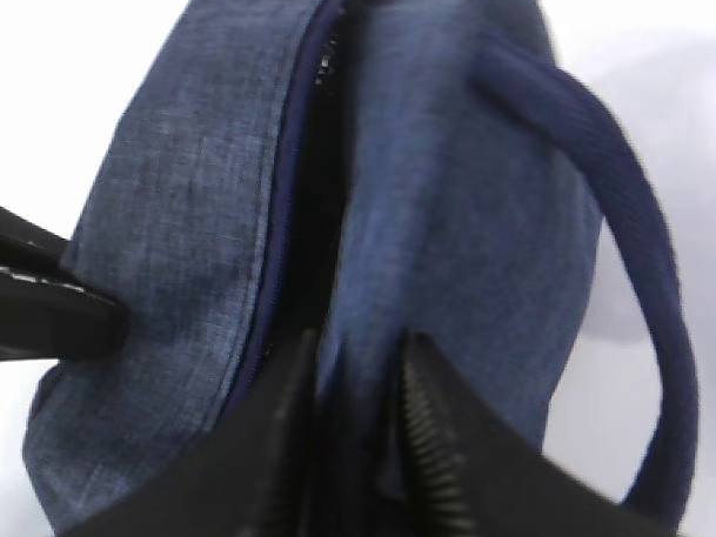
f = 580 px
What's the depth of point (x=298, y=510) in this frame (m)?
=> 0.100 m
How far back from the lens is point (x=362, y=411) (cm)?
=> 10.0 cm
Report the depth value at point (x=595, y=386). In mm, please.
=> 284 mm
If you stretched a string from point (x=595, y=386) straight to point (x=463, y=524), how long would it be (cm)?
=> 24.6 cm
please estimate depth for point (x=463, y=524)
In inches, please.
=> 2.5 in
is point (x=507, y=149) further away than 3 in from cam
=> yes
